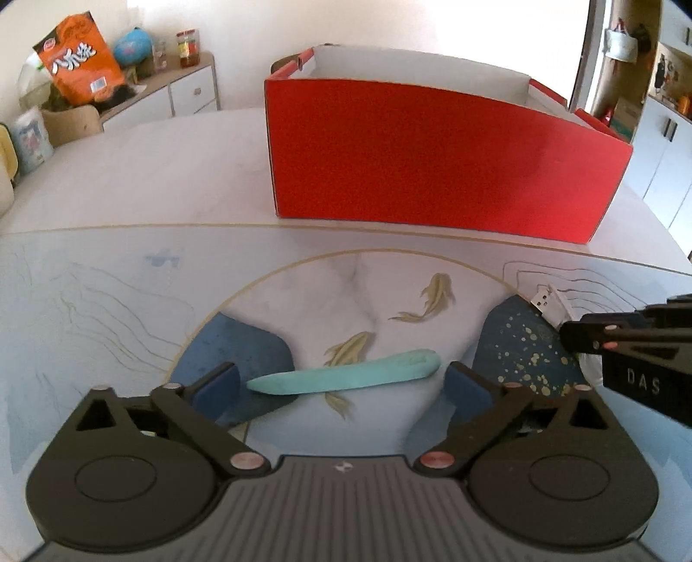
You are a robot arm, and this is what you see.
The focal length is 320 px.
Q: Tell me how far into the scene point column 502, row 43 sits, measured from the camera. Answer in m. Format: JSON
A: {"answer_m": 0.728}
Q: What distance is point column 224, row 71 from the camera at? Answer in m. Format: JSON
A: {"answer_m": 0.889}
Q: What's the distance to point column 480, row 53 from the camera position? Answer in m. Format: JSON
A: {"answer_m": 0.779}
